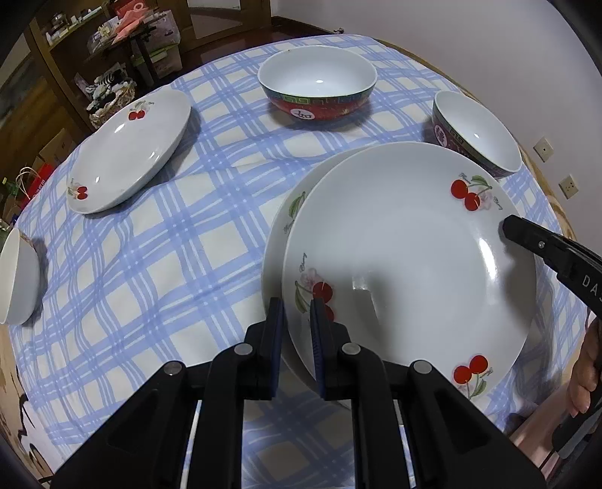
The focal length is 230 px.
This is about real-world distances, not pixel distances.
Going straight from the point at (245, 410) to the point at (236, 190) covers one hundred sixty millimetres.
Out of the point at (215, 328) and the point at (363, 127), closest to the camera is the point at (215, 328).
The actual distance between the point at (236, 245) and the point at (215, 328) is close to sixty millimetres.
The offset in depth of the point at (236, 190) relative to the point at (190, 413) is one hundred ten millimetres.
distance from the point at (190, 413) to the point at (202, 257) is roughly one hundred thirteen millimetres
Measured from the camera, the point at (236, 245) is one hundred fifty-nine millimetres away.
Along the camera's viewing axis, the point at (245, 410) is one hundred twenty-five millimetres out.
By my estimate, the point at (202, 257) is one hundred fifty-four millimetres from the camera.
